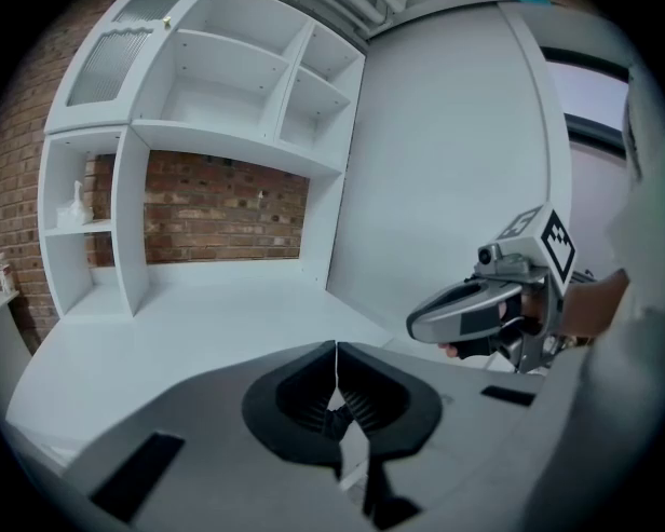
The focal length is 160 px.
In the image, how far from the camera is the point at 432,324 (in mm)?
113

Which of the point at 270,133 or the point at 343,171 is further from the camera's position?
the point at 343,171

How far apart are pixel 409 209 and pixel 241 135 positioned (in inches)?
30.45

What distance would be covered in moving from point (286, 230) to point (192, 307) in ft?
1.97

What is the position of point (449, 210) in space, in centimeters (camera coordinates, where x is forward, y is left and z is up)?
(61.4, -52.3, 24.4)

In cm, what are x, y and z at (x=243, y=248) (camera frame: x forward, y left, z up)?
(76.4, 45.0, 8.6)

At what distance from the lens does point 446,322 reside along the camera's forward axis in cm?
10.7

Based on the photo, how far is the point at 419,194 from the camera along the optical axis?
710 millimetres

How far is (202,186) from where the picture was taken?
1.815 ft

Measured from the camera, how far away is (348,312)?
59.6 cm

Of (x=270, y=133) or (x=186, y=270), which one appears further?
(x=186, y=270)

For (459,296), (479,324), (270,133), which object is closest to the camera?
(479,324)

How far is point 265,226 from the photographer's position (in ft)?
2.63

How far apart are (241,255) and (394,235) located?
31.72 inches

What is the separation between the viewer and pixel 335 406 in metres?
0.35

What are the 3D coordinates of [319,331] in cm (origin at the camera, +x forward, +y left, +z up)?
(47.6, 4.1, -20.0)

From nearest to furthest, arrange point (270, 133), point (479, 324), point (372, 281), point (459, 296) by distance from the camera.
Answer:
point (479, 324), point (459, 296), point (270, 133), point (372, 281)

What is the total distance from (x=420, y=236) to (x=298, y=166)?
2.108 ft

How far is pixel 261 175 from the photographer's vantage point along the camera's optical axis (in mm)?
703

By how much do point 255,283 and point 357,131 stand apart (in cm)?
119.7

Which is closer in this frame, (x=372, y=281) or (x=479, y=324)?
(x=479, y=324)

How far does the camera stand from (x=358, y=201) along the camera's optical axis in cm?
99.5

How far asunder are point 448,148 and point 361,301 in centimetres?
97.8
